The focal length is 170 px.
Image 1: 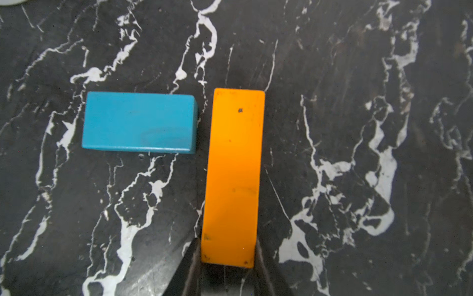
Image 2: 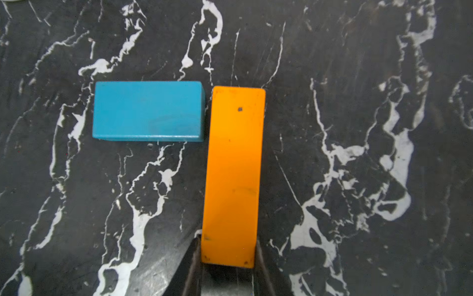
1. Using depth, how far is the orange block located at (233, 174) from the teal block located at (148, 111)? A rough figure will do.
approx. 5 centimeters
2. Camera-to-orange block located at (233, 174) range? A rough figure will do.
approx. 8 centimeters
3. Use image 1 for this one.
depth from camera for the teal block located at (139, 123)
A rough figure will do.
approx. 9 centimeters
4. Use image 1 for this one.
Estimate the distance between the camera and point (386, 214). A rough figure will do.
approx. 11 centimeters
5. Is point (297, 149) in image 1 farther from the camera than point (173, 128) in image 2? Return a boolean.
true
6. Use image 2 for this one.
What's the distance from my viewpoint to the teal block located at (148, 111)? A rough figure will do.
approx. 9 centimeters
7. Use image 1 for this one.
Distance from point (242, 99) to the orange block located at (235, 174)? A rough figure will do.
approx. 4 centimeters
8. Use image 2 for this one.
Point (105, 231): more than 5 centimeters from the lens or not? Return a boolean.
true
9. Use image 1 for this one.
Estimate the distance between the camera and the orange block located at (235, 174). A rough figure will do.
approx. 8 centimeters
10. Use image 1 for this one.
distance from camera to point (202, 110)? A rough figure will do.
approx. 11 centimeters
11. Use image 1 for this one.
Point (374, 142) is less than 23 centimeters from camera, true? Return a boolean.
true
